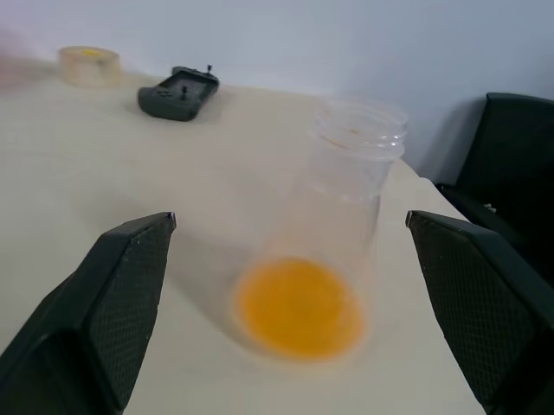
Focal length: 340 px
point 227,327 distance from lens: 0.25 meters
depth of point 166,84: 0.63 meters
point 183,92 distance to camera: 0.57 meters
